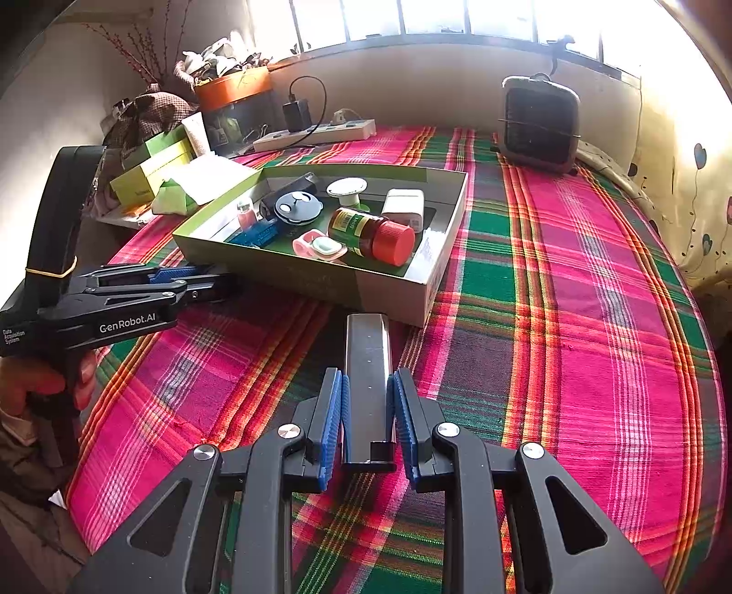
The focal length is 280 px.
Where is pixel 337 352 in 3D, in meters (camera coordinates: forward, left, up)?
(0.158, 0.015, -0.026)

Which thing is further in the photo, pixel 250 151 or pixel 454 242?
pixel 250 151

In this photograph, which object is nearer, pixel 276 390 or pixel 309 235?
pixel 276 390

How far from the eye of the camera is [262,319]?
0.183 meters

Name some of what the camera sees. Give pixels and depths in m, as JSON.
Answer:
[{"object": "dark metallic bar", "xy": [368, 366], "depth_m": 0.124}, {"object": "plaid-covered worktop", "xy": [572, 320], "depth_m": 0.145}]

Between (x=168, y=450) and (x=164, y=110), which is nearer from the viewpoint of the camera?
(x=168, y=450)

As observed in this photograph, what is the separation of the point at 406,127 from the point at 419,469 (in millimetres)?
593

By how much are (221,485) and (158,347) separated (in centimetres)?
17.1

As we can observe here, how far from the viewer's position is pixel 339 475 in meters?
0.111

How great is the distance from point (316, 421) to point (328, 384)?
0.074ft

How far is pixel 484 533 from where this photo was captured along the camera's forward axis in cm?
4.0

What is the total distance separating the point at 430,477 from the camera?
6.5 cm

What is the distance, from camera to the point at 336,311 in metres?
0.178

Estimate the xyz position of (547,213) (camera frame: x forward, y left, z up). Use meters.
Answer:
(0.227, -0.183, 0.094)

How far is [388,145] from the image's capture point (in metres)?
0.402

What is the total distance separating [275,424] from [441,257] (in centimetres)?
13.3

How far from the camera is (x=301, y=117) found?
0.462 meters

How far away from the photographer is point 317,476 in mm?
66
